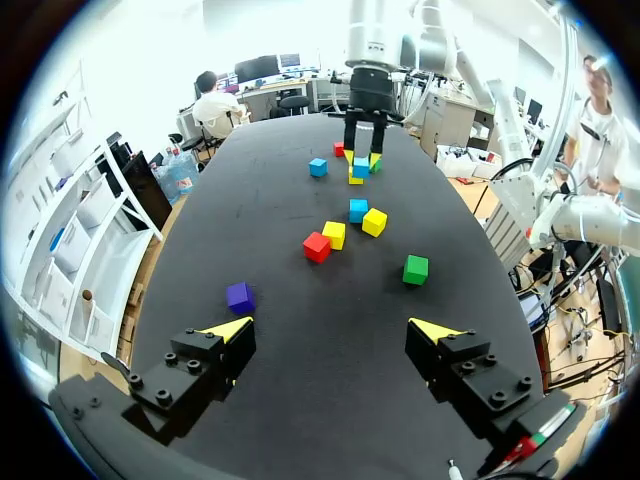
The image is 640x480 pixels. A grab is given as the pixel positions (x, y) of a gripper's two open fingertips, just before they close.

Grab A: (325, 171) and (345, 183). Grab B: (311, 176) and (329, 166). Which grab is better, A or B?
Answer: B

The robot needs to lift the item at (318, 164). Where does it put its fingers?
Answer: [[307, 168], [332, 171]]

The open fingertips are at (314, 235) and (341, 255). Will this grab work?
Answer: Yes

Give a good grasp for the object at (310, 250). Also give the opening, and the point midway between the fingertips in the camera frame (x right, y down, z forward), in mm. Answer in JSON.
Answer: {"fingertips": [[301, 254], [349, 237]], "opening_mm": 83, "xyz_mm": [-5, 1, 332]}

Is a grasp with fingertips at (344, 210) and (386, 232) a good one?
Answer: Yes

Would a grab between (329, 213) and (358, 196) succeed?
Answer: No

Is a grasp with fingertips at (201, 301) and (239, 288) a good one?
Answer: No

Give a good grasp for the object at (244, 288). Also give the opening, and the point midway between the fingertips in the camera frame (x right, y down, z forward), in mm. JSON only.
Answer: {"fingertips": [[227, 306], [260, 296]], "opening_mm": 53, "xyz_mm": [-122, 81, 273]}

